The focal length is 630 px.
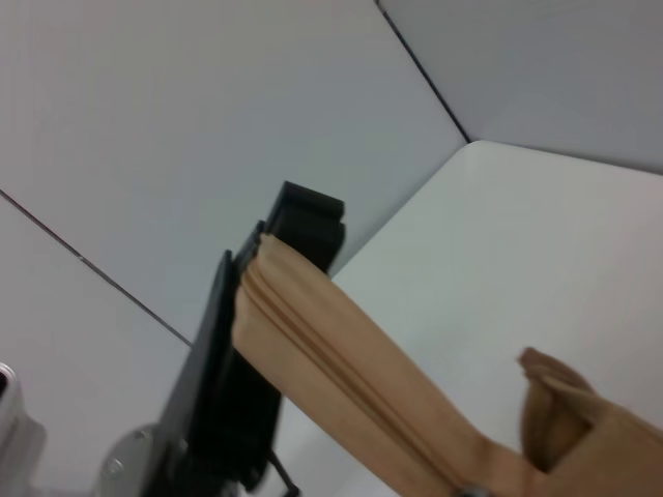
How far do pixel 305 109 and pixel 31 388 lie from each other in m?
0.414

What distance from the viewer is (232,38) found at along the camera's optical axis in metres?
0.629

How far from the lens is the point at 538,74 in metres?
0.546

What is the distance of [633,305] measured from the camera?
448 mm

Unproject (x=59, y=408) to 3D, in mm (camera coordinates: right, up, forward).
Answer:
(-302, -172, 686)

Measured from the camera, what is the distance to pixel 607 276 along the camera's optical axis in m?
0.479

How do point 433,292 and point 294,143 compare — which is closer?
point 433,292

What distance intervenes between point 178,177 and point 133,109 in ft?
0.264

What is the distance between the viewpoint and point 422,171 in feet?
2.473

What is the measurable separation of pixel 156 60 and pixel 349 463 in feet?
1.361

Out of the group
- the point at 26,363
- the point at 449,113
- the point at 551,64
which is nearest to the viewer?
the point at 551,64

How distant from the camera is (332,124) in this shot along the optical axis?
696 millimetres

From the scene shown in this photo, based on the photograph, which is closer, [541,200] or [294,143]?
[541,200]

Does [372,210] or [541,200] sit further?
[372,210]

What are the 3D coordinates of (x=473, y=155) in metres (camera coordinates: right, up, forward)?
(0.153, 0.107, 0.712)

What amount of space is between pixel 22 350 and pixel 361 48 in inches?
18.73

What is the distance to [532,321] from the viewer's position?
495mm

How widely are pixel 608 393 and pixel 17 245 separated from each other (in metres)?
0.541

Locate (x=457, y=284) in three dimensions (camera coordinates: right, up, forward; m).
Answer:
(0.110, -0.032, 0.581)

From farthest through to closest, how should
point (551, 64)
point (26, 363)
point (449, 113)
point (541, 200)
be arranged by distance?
point (449, 113), point (26, 363), point (541, 200), point (551, 64)

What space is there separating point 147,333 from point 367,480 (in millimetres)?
318

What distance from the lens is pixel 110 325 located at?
2.232 feet

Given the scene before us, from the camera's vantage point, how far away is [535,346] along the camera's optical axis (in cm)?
47.7
